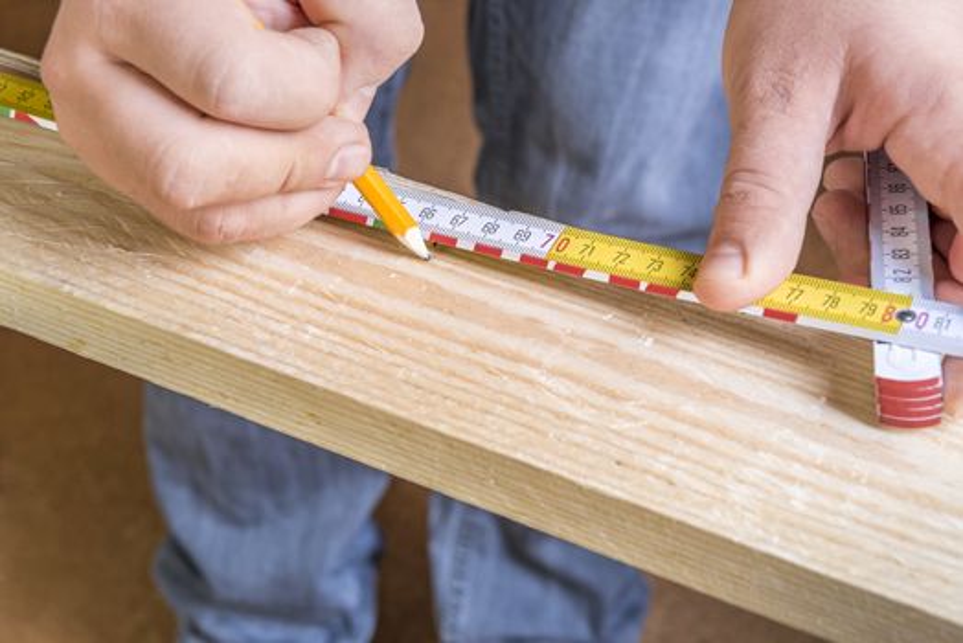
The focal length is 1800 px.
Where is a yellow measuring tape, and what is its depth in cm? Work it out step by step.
Location: (688, 269)
Opposite edges: (555, 243), (908, 305)
Size in the image = sqrt((908 - 555)^2 + (305 - 243)^2) = 358 px
Actual size: about 10.0 cm
Depth = focal length * actual size / size in the image = 1800 * 10.0 / 358 = 50.3 cm
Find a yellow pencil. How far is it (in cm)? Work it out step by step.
Location: (392, 212)
Opposite edges: (362, 175), (427, 258)
Size in the image = sqrt((427 - 362)^2 + (258 - 175)^2) = 105 px
Actual size: about 2.9 cm
Depth = focal length * actual size / size in the image = 1800 * 2.9 / 105 = 49.7 cm
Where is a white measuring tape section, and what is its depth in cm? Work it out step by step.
Location: (903, 276)
Opposite edges: (881, 151), (914, 427)
Size in the image = sqrt((914 - 881)^2 + (427 - 151)^2) = 278 px
Actual size: about 7.9 cm
Depth = focal length * actual size / size in the image = 1800 * 7.9 / 278 = 51.2 cm
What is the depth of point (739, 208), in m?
0.50
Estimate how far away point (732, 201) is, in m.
0.50
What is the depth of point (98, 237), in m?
0.51
